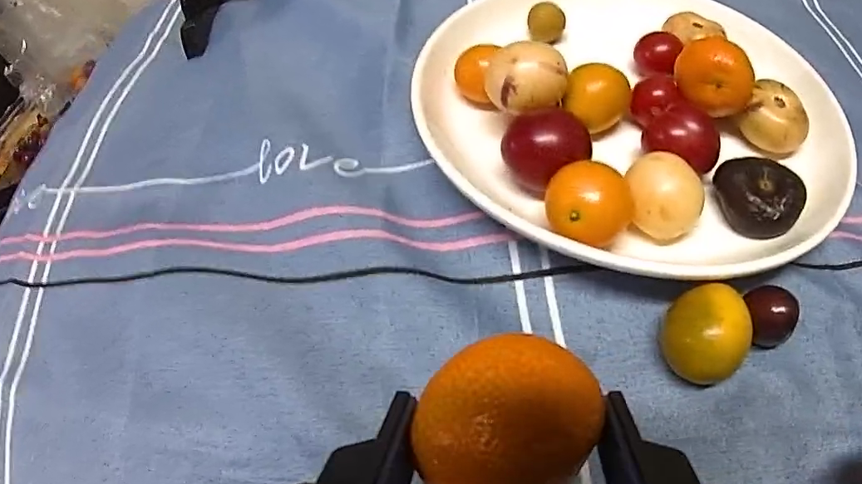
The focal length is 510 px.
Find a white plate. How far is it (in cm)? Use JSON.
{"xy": [831, 137], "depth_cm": 25.0}
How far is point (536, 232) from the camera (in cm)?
20.2
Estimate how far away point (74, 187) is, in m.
0.25
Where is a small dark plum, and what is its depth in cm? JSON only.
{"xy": [773, 315], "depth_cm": 19.5}
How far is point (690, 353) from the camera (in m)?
0.19
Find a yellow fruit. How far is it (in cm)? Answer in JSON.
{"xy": [704, 332], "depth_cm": 18.6}
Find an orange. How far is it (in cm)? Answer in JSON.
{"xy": [507, 429], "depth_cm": 9.6}
